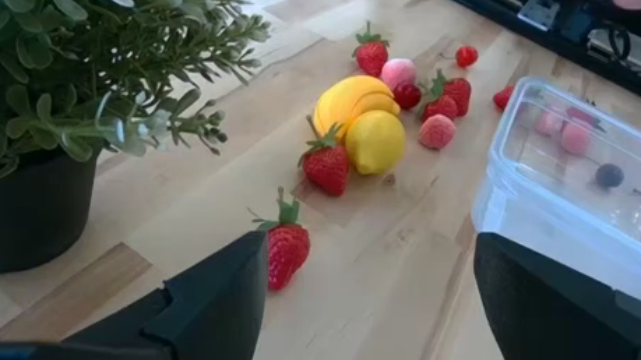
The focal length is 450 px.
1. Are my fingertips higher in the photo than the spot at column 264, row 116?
No.
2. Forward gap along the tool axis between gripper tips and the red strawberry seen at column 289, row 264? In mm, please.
Around 102 mm.
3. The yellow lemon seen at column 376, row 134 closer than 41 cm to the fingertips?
Yes.
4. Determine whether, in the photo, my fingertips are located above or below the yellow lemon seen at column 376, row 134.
Below.
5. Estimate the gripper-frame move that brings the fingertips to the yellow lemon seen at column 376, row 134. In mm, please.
Right: 19 mm, down: 27 mm, forward: 205 mm.
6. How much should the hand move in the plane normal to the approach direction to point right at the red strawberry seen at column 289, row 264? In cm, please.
Left: 3.2 cm, down: 6.6 cm.
